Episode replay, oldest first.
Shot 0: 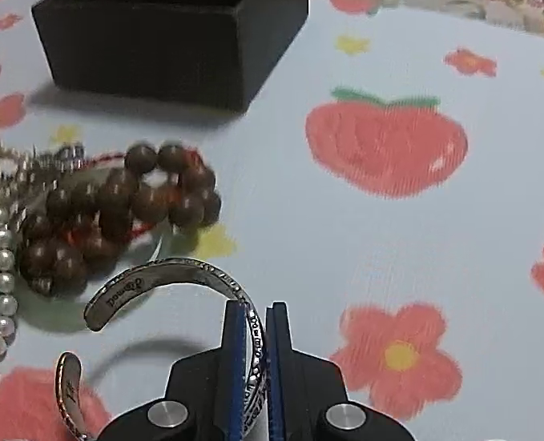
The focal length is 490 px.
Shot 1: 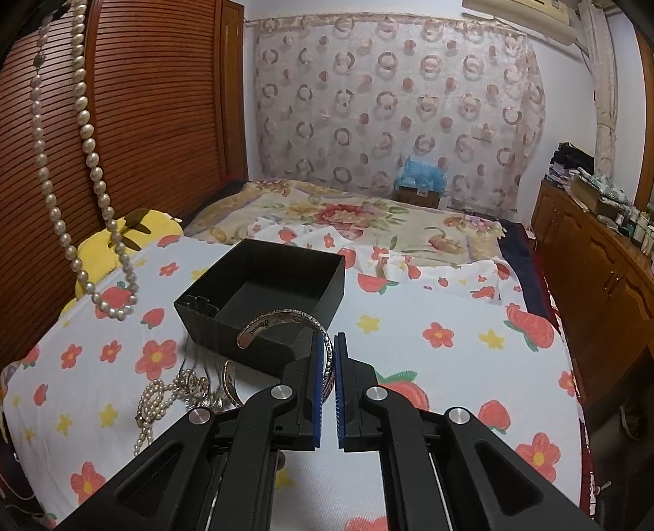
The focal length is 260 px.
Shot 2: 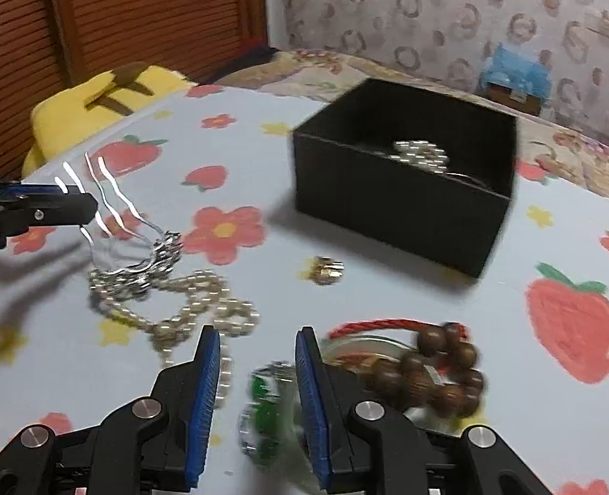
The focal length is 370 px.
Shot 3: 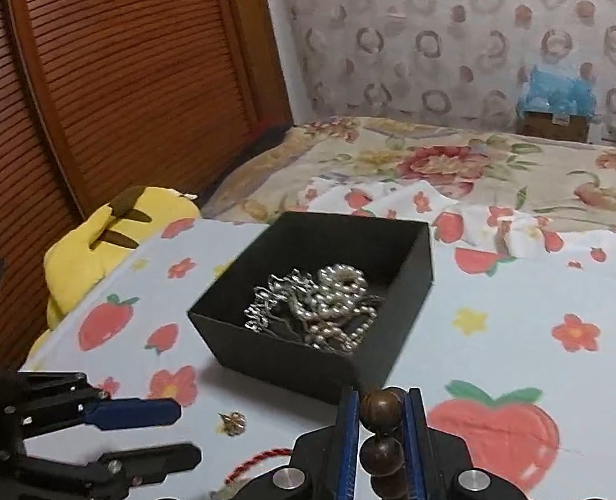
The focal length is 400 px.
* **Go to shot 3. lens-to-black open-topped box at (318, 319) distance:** 29.0 centimeters
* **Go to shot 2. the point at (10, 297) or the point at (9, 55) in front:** the point at (10, 297)
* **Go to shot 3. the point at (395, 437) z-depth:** 10.4 centimeters
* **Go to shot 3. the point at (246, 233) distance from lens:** 45.3 centimeters
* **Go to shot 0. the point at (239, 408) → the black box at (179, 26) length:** 19.0 centimeters
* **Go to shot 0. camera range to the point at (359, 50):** 29.2 centimeters
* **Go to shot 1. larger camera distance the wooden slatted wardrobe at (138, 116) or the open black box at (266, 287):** the wooden slatted wardrobe
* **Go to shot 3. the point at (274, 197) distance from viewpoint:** 108.0 centimeters
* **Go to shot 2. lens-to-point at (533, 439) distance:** 13.0 centimeters
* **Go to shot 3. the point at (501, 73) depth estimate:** 169.2 centimeters
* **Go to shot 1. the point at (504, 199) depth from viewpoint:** 164.0 centimeters
